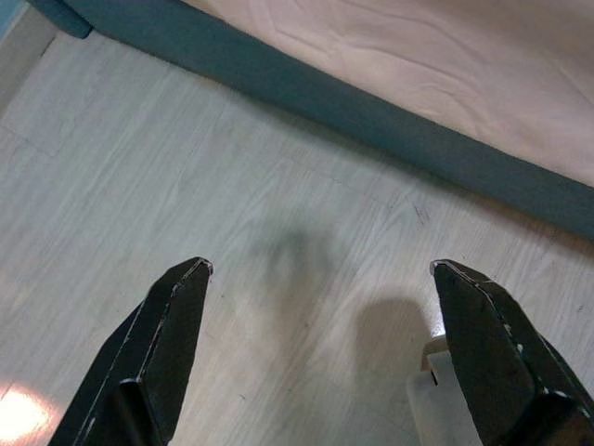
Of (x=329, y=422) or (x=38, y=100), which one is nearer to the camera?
(x=329, y=422)

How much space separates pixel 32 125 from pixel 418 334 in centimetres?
69.7

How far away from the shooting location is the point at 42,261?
57.1cm

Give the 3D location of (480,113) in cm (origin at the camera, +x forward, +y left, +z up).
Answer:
(26.6, -12.5, 7.8)

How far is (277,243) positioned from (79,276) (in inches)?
11.72

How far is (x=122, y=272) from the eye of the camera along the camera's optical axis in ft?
1.759

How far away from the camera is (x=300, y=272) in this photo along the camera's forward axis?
502 millimetres

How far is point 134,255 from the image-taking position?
539mm

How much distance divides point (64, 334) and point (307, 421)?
1.182 ft

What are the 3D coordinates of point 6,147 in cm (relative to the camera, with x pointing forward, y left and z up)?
(64.3, 50.6, 13.2)

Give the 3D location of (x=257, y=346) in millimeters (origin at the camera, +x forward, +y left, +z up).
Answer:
(486, 57, -155)

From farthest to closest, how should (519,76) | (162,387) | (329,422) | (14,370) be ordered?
(14,370) > (329,422) > (519,76) > (162,387)

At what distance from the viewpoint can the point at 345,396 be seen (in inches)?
17.83

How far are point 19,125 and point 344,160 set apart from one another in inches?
22.29

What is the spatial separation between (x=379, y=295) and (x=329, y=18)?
327mm

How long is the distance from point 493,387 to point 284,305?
0.426 m

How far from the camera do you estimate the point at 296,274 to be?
0.502 metres

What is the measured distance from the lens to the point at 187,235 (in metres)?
0.537

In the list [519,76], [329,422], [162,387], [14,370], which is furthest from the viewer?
[14,370]

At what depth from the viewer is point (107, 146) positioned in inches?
23.63

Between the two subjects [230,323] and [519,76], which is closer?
[519,76]

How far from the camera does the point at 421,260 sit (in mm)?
484
